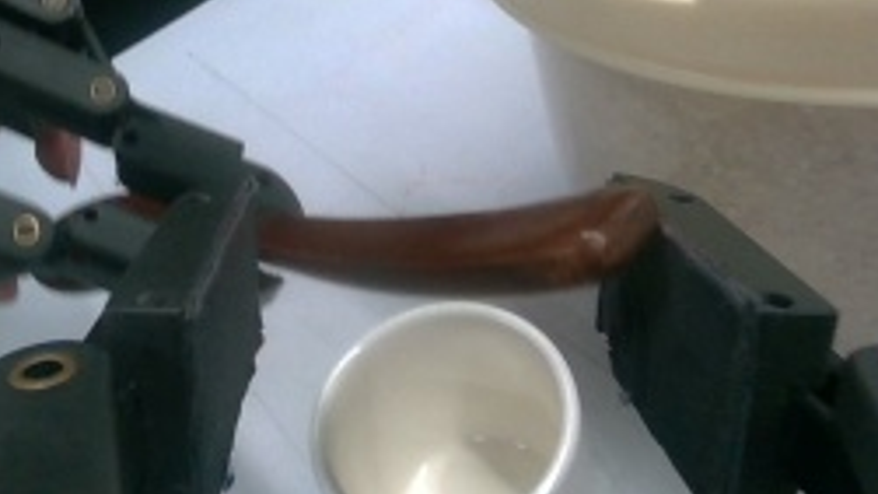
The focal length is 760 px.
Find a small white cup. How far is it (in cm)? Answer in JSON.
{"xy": [459, 488], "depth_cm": 22.5}
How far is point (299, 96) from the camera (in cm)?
41.0
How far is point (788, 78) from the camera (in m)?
0.126
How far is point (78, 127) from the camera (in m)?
0.159
